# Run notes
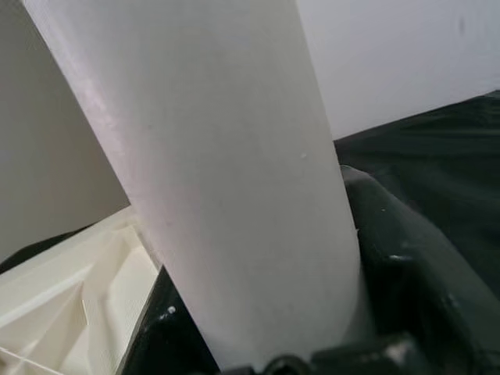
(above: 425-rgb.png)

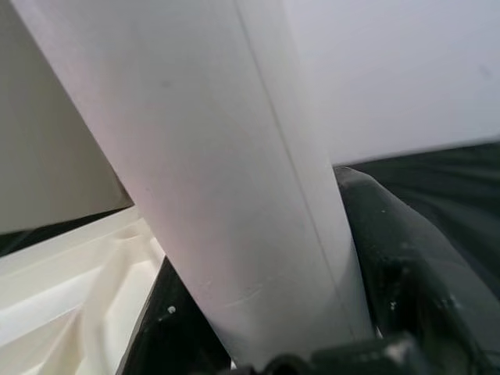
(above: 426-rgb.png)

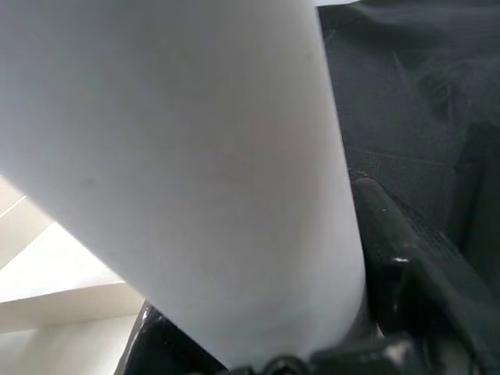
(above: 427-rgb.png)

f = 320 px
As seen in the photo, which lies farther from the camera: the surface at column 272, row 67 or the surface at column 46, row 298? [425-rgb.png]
The surface at column 46, row 298 is the more distant one.
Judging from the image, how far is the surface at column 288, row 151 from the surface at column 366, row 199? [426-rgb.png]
The distance is about 19 mm.
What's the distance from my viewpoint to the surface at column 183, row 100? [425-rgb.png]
Roughly 58 mm.
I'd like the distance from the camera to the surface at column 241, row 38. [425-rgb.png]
Looks like 59 mm.
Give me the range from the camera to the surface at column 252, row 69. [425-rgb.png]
The depth is 61 mm.
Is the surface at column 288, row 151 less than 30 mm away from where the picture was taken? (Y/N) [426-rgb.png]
N
